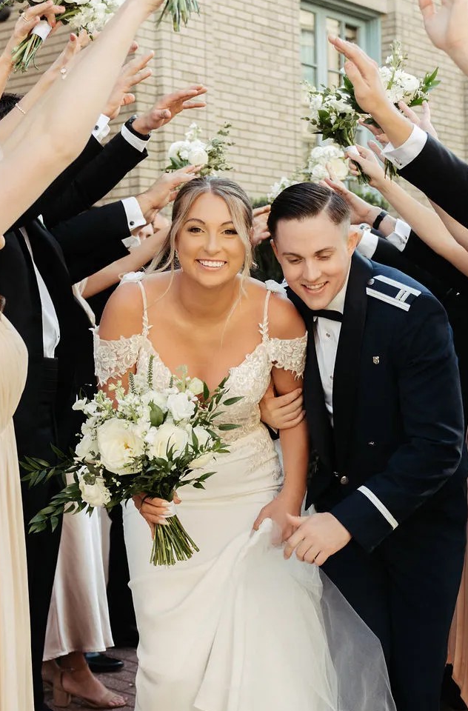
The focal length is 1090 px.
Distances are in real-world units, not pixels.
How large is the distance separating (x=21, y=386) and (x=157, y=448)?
73 cm

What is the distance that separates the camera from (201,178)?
4267mm

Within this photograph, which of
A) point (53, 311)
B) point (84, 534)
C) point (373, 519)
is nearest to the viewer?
point (373, 519)

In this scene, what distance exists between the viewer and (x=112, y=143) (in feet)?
16.0

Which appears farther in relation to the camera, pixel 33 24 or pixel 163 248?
pixel 163 248

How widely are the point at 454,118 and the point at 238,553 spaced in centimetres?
1162

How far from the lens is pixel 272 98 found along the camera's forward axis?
11.7 metres

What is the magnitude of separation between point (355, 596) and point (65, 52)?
87.3 inches

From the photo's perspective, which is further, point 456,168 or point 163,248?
point 163,248

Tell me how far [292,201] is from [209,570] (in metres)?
1.39

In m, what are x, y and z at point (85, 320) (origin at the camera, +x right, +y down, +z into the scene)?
(-0.66, -0.15, 4.84)

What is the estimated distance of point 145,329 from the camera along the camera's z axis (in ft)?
14.0

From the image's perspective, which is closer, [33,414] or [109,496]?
[109,496]

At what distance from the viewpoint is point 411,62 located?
13384mm

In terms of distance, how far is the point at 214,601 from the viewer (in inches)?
158

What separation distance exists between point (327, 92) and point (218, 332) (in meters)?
1.66

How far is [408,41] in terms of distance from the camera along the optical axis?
44.6 ft

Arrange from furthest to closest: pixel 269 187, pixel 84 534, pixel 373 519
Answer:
1. pixel 269 187
2. pixel 84 534
3. pixel 373 519

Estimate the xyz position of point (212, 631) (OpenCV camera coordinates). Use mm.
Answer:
(-77, 1006, 3965)

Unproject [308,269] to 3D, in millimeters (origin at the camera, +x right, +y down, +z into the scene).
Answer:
(268, -307, 3947)

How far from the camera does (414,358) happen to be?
12.9 ft

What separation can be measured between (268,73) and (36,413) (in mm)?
8005

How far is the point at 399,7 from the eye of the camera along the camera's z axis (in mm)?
13509
